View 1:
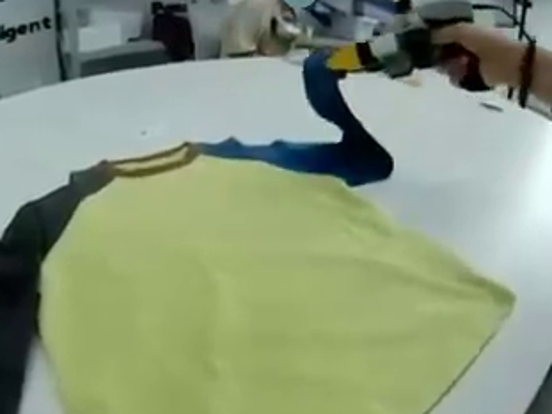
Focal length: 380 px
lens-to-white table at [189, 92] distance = 78.2 cm
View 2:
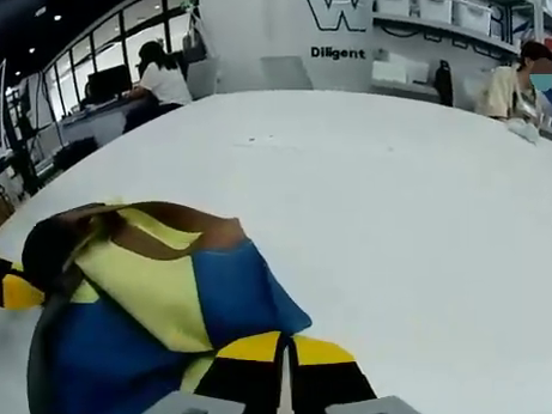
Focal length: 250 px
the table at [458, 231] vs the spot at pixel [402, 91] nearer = the table at [458, 231]
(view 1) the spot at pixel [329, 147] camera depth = 52.9 cm
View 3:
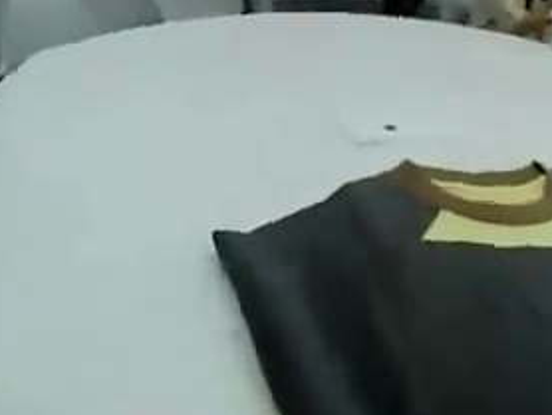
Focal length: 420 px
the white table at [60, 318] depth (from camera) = 17.8 cm
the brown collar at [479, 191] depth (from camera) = 25.2 cm
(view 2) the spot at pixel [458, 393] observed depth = 8.4 cm
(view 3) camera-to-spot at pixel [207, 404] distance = 14.3 cm
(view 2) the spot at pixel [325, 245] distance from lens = 20.0 cm
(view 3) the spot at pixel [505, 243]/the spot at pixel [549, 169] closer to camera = the spot at pixel [505, 243]
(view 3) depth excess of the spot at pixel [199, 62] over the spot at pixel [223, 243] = 29.8 cm
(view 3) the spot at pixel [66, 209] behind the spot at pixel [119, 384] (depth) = 10.1 cm
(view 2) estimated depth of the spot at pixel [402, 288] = 15.5 cm
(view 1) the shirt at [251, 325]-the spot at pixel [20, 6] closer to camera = the shirt at [251, 325]
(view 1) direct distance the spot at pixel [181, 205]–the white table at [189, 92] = 48.5 cm
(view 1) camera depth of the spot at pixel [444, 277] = 32.4 cm
